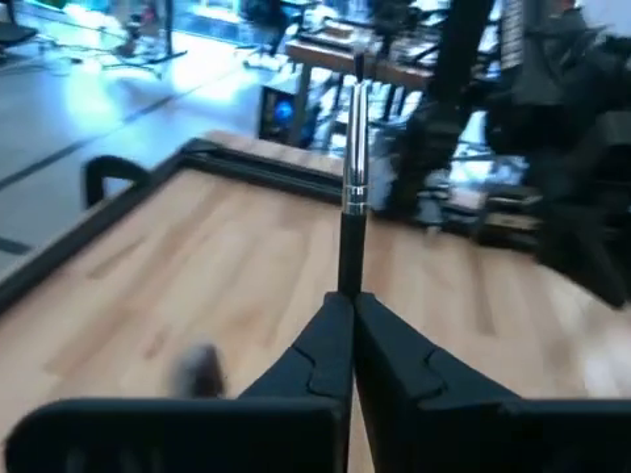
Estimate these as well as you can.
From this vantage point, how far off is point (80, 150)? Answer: approx. 241.1 cm
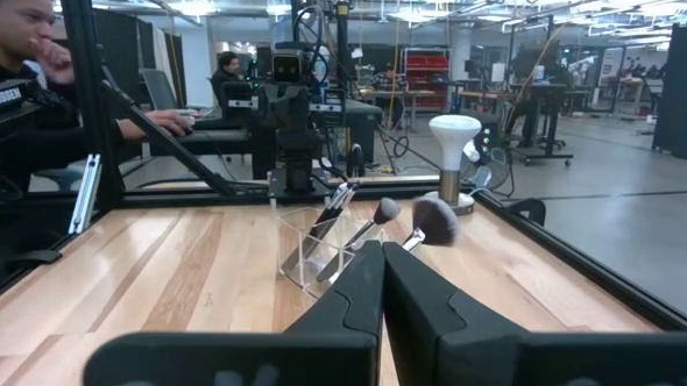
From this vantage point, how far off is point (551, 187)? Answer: approx. 355.9 cm
